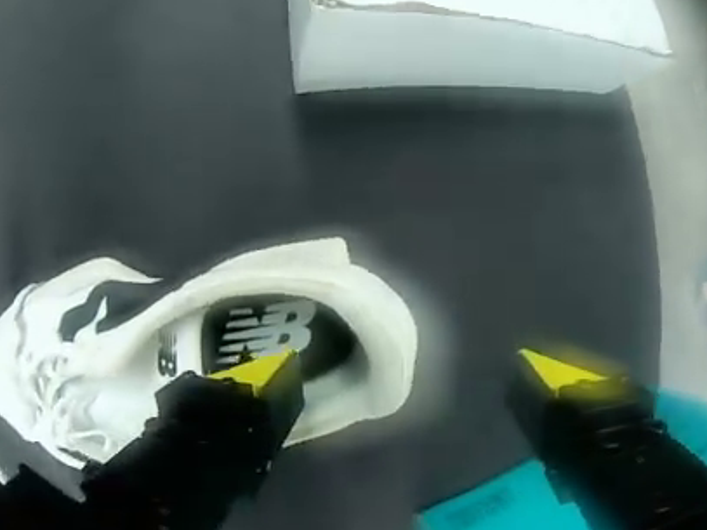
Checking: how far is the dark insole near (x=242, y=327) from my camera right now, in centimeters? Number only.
18.4

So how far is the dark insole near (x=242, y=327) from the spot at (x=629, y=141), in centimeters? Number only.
38.0

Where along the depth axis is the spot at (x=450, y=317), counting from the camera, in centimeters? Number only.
24.6

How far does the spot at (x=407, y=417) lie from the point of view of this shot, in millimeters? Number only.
245

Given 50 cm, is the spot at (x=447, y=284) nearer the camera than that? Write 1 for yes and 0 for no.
1

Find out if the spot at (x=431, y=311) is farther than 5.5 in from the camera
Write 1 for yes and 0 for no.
1

